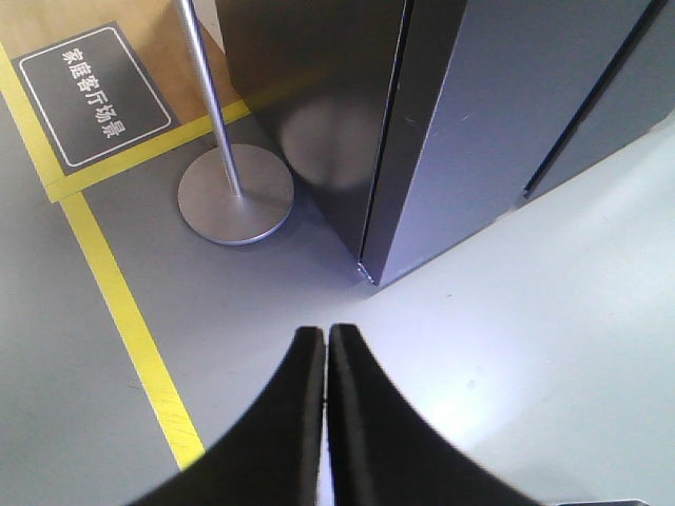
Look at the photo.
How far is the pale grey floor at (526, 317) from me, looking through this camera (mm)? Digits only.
1107
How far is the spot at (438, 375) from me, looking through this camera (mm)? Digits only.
1060
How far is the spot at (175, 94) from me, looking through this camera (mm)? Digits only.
1389
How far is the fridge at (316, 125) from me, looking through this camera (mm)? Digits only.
947
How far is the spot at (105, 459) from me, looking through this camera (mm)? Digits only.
1004
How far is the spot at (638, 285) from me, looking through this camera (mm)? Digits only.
1134
